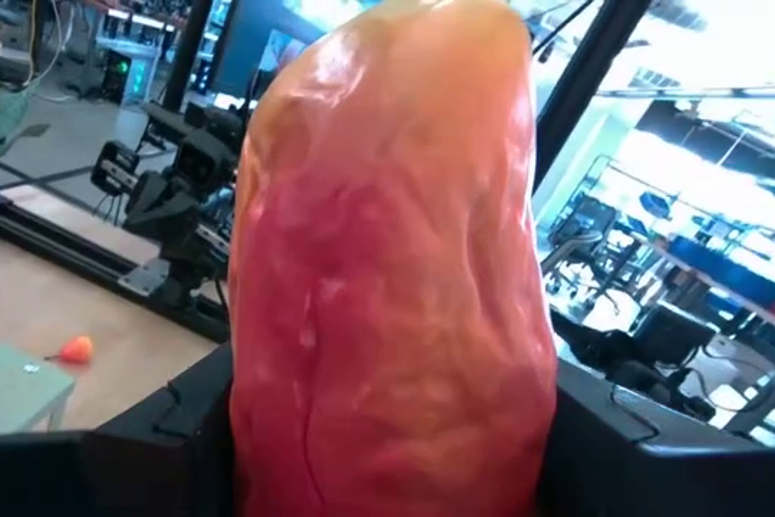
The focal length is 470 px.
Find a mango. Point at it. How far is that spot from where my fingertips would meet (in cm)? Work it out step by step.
Where the fingertips would meet: at (374, 344), depth ≈ 11.0 cm
Mango: at (392, 273), depth ≈ 6.8 cm
Ahead = object depth - fingertip depth = 6.8 - 11.0 = -4.2 cm
Right of the fingertips ≈ -0.1 cm
Down from the fingertips ≈ -1.8 cm
Straight-line distance = √(ahead² + right² + down²) = √((-4.2)² + (-0.1)² + (-1.8)²) = 4.6 cm
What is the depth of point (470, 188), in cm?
7.0
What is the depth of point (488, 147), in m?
0.07
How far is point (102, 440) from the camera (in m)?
0.05
